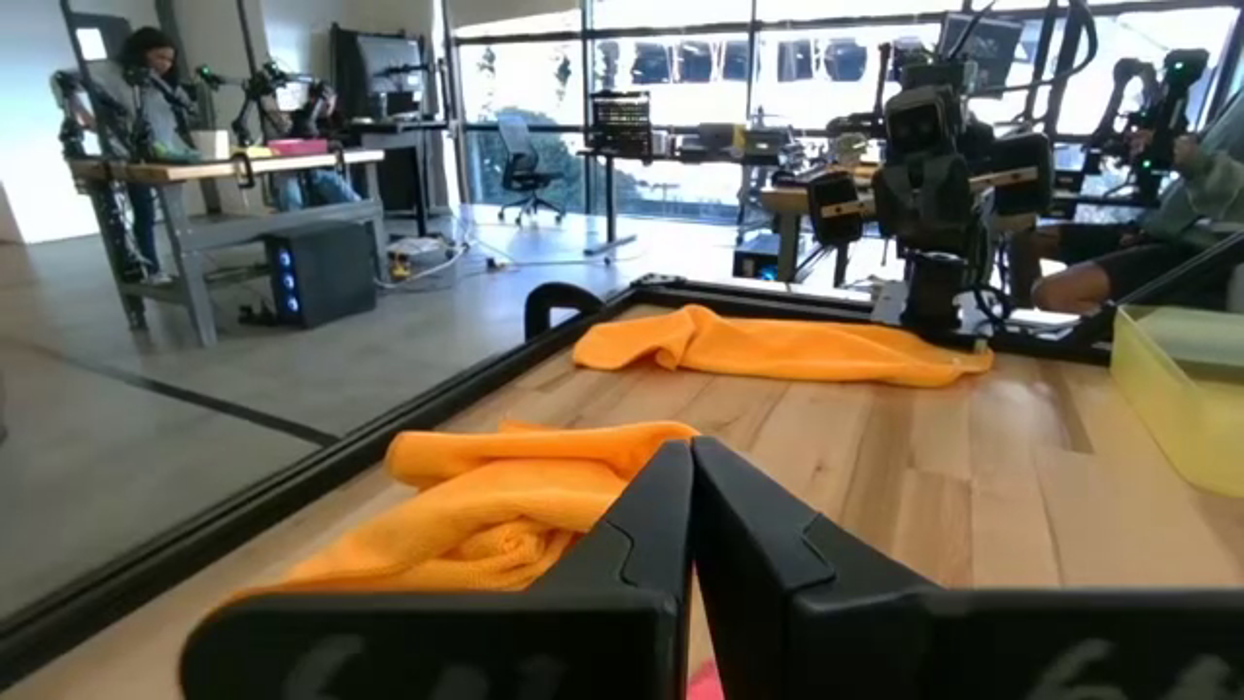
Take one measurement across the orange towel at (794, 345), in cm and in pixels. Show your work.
True size ≈ 42.6 cm
Edges: (587, 334), (992, 356)
Size in pixels = √((992 − 587)² + (356 − 334)²) = 406 px
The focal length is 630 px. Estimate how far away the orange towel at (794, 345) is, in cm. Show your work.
Distance from the camera = focal length × true size / size in pixels = 630 × 42.6 / 406 = 66.1 cm
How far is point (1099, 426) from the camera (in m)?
0.513
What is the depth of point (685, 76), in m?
4.263
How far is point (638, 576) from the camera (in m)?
0.060
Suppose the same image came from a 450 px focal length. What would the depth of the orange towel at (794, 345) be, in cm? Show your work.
Distance from the camera = focal length × true size / size in pixels = 450 × 42.6 / 406 = 47.2 cm
